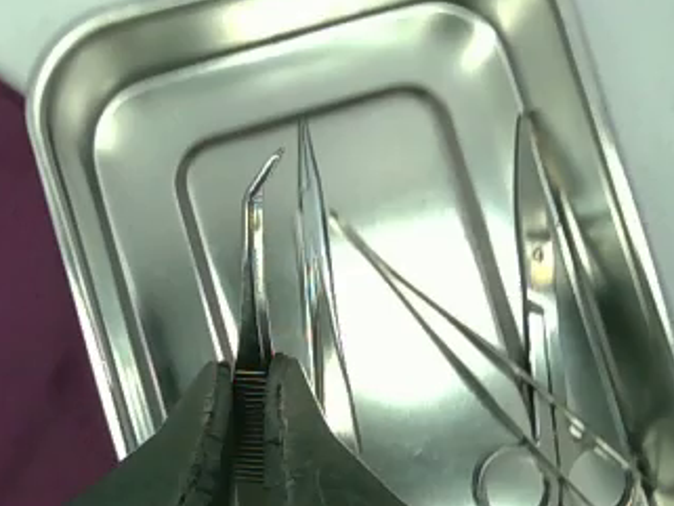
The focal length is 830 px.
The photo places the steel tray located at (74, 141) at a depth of 10.1 inches.
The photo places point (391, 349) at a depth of 10.7 inches.
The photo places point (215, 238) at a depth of 10.7 inches.
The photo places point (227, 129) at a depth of 10.8 inches.
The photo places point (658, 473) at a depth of 10.5 inches.
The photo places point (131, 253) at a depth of 10.6 inches.
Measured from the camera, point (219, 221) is 10.7 inches away.
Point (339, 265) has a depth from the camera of 10.7 inches.
